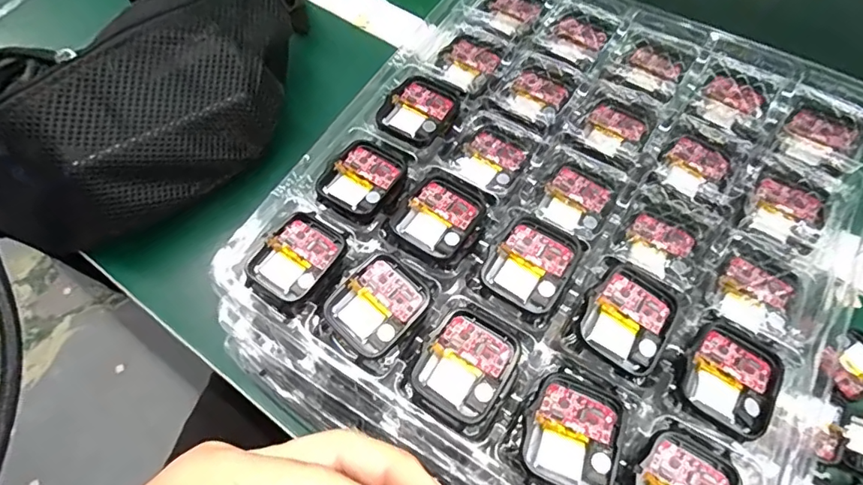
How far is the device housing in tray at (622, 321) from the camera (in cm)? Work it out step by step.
Opposite edges: (656, 282), (612, 364)
Real size ~ 4.1 cm
Size in pixels = sqrt((656 - 612)**2 + (364 - 282)**2) = 93 px
Focal length ~ 510 px
Depth = focal length * real size / size in pixels = 510 * 4.1 / 93 = 22.5 cm
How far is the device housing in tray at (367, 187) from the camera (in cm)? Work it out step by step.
Opposite edges: (383, 149), (340, 214)
Real size ~ 4.2 cm
Size in pixels = sqrt((383 - 340)**2 + (214 - 149)**2) = 78 px
Depth = focal length * real size / size in pixels = 510 * 4.2 / 78 = 27.5 cm
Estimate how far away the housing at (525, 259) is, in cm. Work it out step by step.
Opposite edges: (555, 228), (512, 303)
Real size ~ 4.2 cm
Size in pixels = sqrt((555 - 512)**2 + (303 - 228)**2) = 86 px
Depth = focal length * real size / size in pixels = 510 * 4.2 / 86 = 24.9 cm
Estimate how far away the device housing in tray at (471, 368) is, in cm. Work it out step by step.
Opposite edges: (491, 324), (435, 407)
Real size ~ 4.3 cm
Size in pixels = sqrt((491 - 435)**2 + (407 - 324)**2) = 100 px
Depth = focal length * real size / size in pixels = 510 * 4.3 / 100 = 21.9 cm
